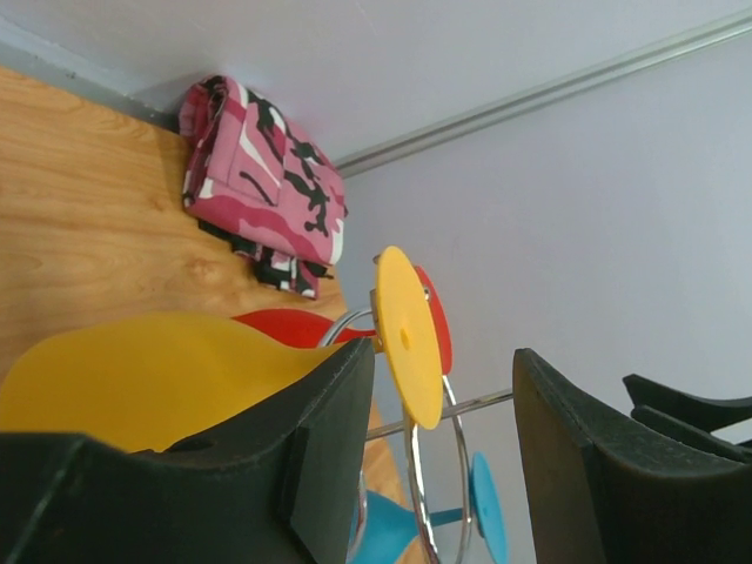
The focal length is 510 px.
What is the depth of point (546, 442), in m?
0.093
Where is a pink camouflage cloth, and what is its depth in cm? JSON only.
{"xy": [262, 190], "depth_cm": 56.4}
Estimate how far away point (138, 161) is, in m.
0.466
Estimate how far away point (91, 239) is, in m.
0.389
